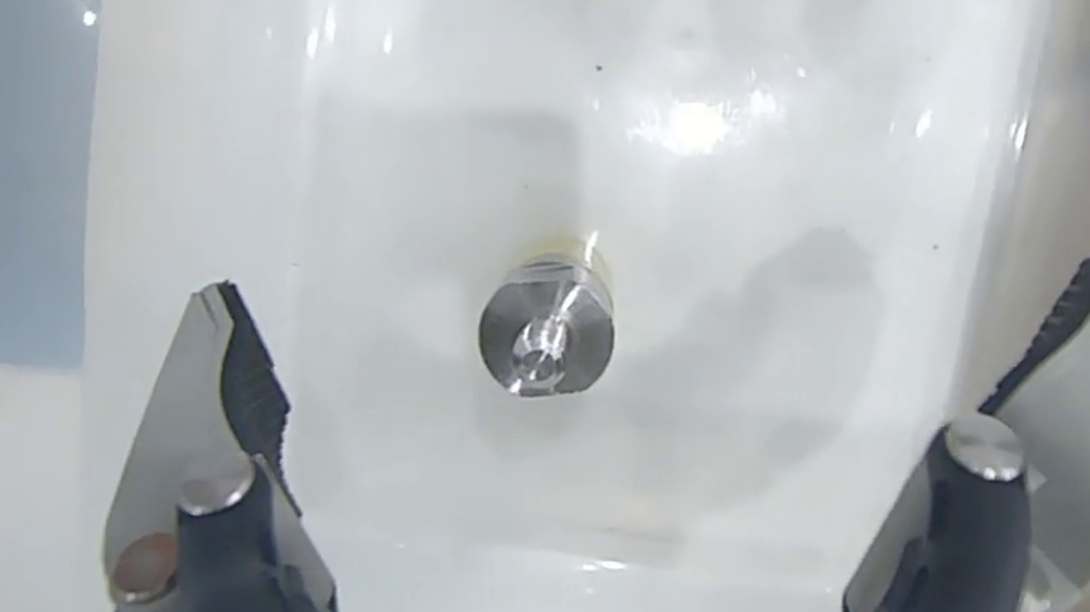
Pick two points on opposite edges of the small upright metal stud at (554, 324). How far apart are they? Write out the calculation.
Real size ≈ 2.5 cm
Endpoints: (478, 337), (613, 314)
Size in the image = √((613 − 478)² + (337 − 314)²) = 137 px
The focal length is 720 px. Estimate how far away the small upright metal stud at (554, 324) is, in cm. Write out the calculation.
Depth = focal length × real size / size in the image = 720 × 2.5 / 137 = 13.1 cm
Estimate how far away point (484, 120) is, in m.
0.169
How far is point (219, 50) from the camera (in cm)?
16.2
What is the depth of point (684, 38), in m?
0.167
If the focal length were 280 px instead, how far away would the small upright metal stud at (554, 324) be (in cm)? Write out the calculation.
Depth = focal length × real size / size in the image = 280 × 2.5 / 137 = 5.1 cm
